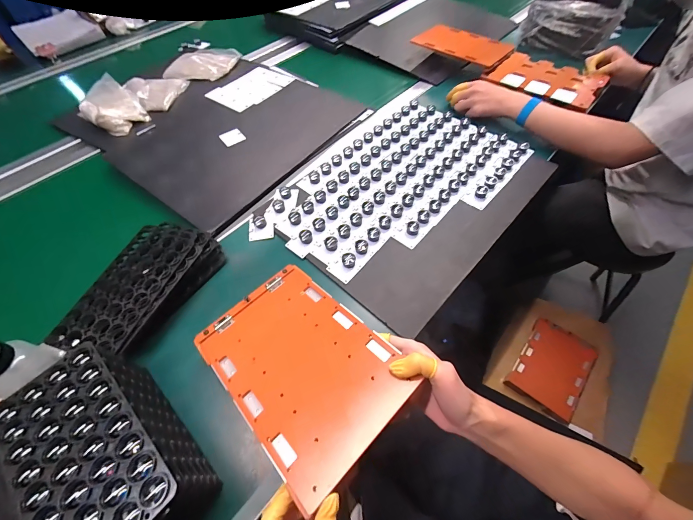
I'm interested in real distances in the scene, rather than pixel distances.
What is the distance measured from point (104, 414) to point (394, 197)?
0.50 m

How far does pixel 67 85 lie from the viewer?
97.2cm

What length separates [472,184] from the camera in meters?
0.57

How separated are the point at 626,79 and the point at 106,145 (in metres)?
1.22

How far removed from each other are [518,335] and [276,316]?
862 millimetres

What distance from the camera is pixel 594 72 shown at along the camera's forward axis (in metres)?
0.70

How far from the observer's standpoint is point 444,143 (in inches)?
24.64

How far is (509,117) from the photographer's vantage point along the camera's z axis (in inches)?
24.89

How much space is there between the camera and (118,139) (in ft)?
2.24

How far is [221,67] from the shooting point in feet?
2.73

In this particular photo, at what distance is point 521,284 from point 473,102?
0.61 m

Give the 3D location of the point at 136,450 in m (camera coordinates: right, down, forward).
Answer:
(-0.190, 0.172, 0.270)

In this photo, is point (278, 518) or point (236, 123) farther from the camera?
point (236, 123)

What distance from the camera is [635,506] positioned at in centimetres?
30.9

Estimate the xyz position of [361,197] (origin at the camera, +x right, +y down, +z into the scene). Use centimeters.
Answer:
(2.9, -11.8, 56.4)

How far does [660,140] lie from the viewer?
495 millimetres

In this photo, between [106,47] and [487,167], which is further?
[106,47]

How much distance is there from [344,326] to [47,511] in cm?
29.8

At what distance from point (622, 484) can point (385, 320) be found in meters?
0.31

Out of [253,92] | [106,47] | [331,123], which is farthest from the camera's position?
[106,47]

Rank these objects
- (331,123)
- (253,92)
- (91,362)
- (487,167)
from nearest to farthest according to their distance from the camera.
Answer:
(91,362) → (487,167) → (331,123) → (253,92)

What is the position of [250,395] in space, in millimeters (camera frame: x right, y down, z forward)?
(-106, 150, 330)
